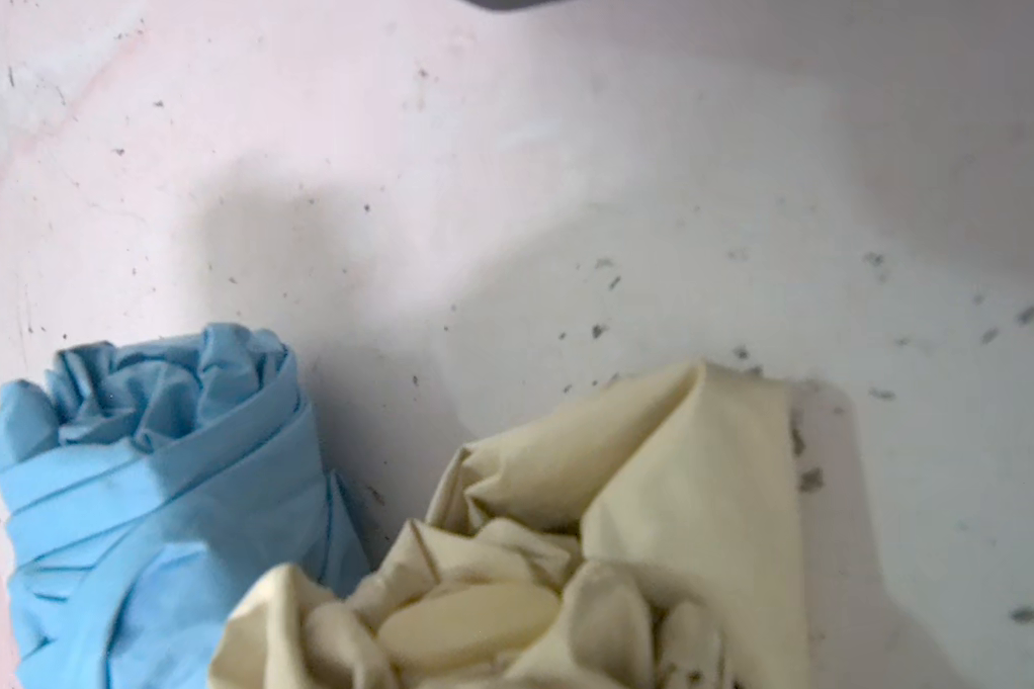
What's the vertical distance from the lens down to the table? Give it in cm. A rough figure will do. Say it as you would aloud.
nine centimetres
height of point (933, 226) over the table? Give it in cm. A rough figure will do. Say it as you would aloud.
zero centimetres
